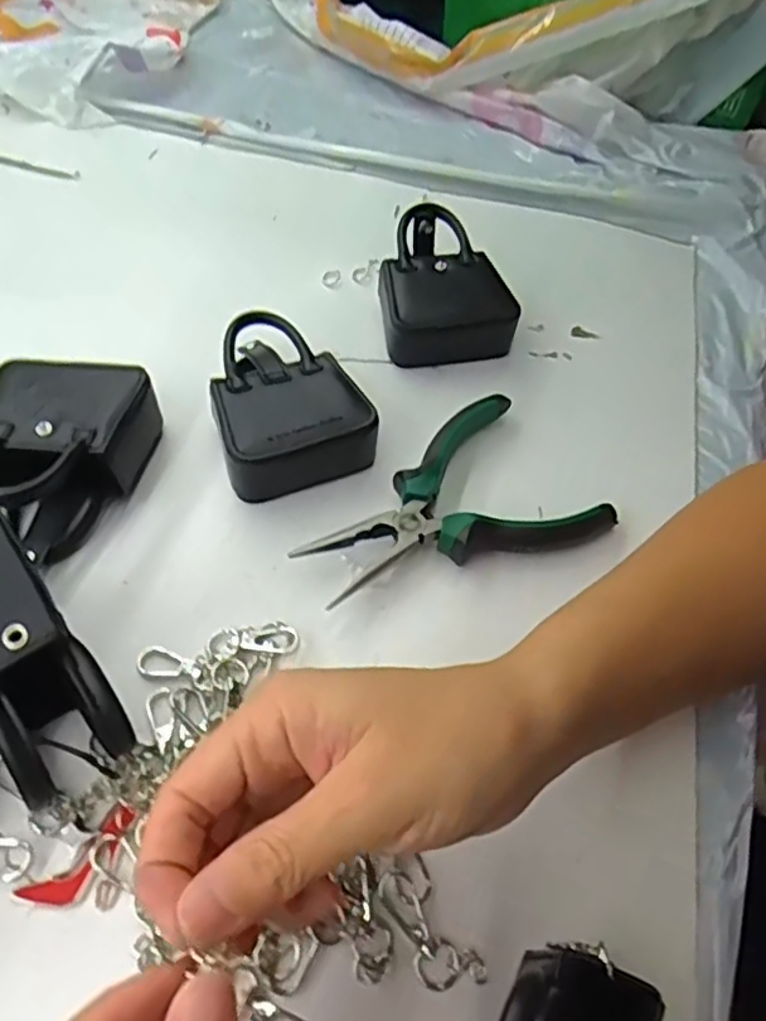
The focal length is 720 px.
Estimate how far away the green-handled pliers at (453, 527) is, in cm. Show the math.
Edges: (326, 606), (614, 525)
Real size across the line of sight ≈ 14.8 cm
Size in the image = √((614 − 326)² + (606 − 525)²) = 299 px
Distance from the camera = focal length × real size ÷ size in the image = 720 × 14.8 ÷ 299 = 35.6 cm
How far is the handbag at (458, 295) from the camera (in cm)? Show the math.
Edges: (436, 203), (436, 366)
Real size across the line of sight ≈ 9.9 cm
Size in the image = 366 − 203 = 163 px
Distance from the camera = focal length × real size ÷ size in the image = 720 × 9.9 ÷ 163 = 43.7 cm
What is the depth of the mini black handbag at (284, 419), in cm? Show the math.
Edges: (260, 310), (260, 503)
Real size across the line of sight ≈ 10.2 cm
Size in the image = 503 − 310 = 193 px
Distance from the camera = focal length × real size ÷ size in the image = 720 × 10.2 ÷ 193 = 38.1 cm
